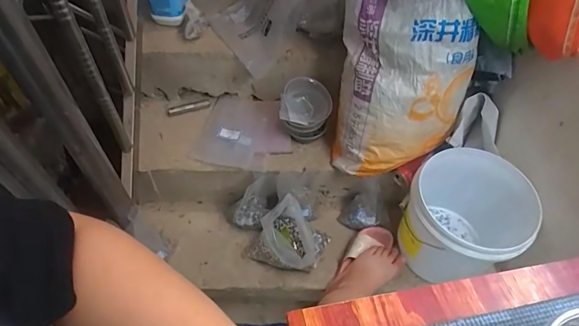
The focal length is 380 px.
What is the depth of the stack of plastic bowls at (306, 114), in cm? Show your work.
Endpoints: (304, 76), (304, 143)
Actual size: about 17.1 cm
Apparent size = 143 - 76 = 67 px
Distance = focal length * actual size / apparent size = 380 * 17.1 / 67 = 97.0 cm
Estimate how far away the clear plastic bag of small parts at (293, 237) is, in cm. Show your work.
Endpoints: (291, 194), (255, 260)
Actual size: about 19.1 cm
Apparent size = sqrt((291 - 255)^2 + (260 - 194)^2) = 75 px
Distance = focal length * actual size / apparent size = 380 * 19.1 / 75 = 96.8 cm
